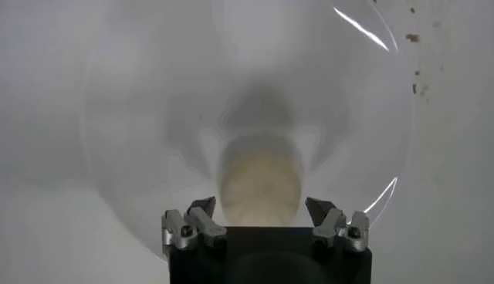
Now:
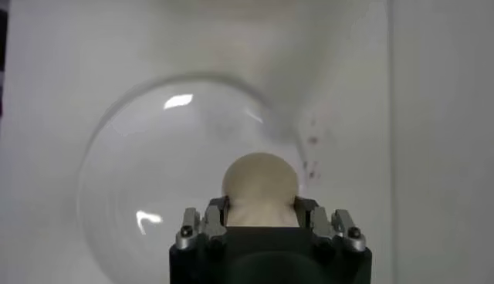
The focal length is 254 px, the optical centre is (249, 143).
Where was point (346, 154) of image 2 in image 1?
[465, 57]
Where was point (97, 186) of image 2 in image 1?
[110, 116]
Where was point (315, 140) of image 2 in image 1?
[418, 38]
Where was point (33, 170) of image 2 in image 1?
[23, 97]
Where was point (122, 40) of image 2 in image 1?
out of view
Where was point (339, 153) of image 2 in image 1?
[454, 56]
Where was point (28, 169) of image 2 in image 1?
[17, 97]
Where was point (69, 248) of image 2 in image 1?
[84, 203]
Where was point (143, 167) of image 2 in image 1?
[169, 87]
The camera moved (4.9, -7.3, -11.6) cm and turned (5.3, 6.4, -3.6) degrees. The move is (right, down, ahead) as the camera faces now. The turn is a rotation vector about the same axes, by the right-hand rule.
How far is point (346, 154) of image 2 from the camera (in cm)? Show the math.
Match in image 1: (465, 57)
Lens distortion: small
With the camera's turn undone = (465, 57) rotated by (-5.3, -6.4, 3.6) degrees = (420, 100)
Disparity in x = 420 − 346 = 74 px
Pixels from centre = 420 − 249 = 171 px
Depth = (focal length × move right − pixels from centre × move ahead) / disparity = (254 × 4.9 − 171 × (-11.6)) / 74 = (1244.6 − (-1983.6)) / 74 = 3228.2 / 74 = 43.6 cm
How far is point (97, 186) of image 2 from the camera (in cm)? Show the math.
Match in image 1: (110, 116)
Lens distortion: small
With the camera's turn undone = (110, 116) rotated by (-5.3, -6.4, 3.6) degrees = (73, 128)
Disparity in y = 128 − 186 = -58 px
Pixels from centre = 128 − 143 = -15 px
Depth = (focal length × move down − pixels from centre × move ahead) / disparity = (254 × (-7.3) − (-15) × (-11.6)) / (-58) = (-1854.2 − 174) / (-58) = -2028.2 / (-58) = 35.0 cm
